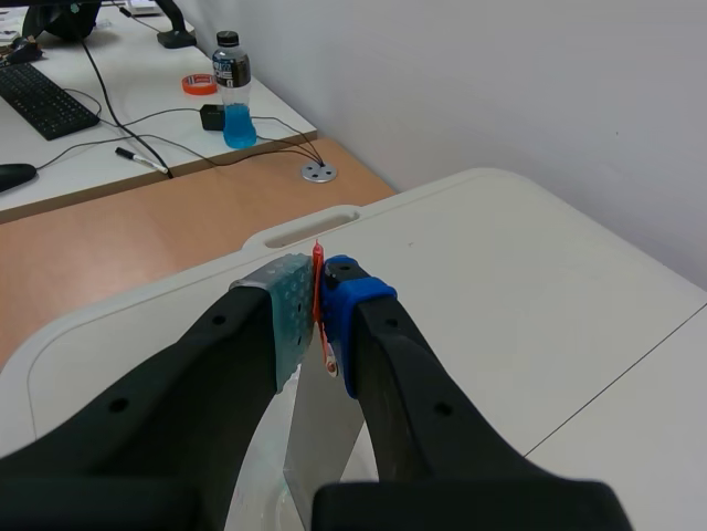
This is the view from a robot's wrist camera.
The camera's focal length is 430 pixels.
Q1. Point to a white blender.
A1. I can't answer that: there isn't a white blender in the photo.

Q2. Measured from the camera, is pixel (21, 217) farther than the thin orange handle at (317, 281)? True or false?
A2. true

